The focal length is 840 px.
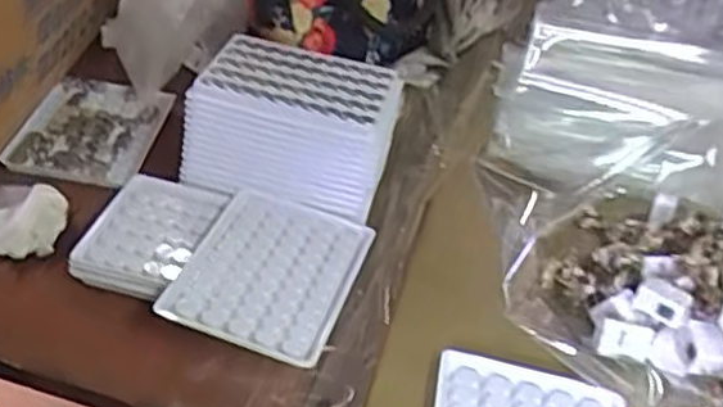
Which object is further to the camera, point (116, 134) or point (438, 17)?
point (438, 17)

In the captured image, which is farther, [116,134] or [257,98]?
[116,134]

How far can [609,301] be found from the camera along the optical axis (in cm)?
45.0

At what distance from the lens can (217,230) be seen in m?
0.526

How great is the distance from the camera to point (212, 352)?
457mm

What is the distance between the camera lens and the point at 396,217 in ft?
1.872

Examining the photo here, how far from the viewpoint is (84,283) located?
0.488 metres

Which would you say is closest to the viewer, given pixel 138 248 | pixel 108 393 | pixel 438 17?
pixel 108 393

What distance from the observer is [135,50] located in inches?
26.37

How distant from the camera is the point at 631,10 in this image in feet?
2.787

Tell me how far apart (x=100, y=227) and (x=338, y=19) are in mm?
258

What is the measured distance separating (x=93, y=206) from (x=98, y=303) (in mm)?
89

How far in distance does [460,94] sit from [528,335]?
13.12 inches

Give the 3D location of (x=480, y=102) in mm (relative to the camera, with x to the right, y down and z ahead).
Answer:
(96, -81, 672)

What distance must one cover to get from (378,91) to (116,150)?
194 mm

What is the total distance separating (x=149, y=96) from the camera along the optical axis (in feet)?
2.130

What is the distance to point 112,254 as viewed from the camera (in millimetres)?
495

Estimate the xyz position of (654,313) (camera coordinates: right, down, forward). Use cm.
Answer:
(15.3, 5.8, 43.8)

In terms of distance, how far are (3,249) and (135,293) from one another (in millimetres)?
86

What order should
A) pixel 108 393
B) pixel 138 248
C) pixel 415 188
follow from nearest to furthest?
pixel 108 393, pixel 138 248, pixel 415 188

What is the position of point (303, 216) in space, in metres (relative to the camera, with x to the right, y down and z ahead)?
(-0.037, 0.008, 0.540)

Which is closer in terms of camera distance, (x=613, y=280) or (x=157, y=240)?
(x=613, y=280)

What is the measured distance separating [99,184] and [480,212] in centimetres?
26.2
